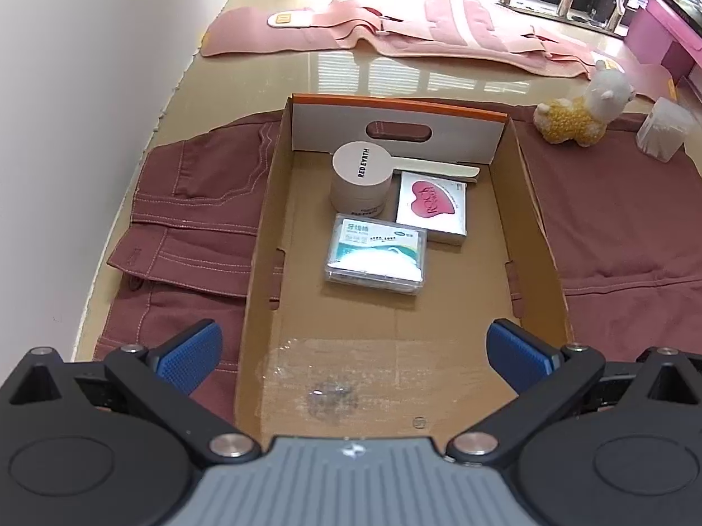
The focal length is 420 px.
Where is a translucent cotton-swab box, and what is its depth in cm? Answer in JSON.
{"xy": [663, 130], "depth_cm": 45.8}
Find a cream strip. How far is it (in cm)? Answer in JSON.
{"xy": [442, 169], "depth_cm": 41.8}
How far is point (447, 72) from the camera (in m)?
0.552
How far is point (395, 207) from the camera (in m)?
0.400
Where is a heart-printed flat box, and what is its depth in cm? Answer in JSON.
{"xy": [433, 206], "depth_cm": 38.6}
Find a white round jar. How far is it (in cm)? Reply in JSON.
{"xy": [362, 178], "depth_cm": 35.5}
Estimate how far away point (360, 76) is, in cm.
53.3
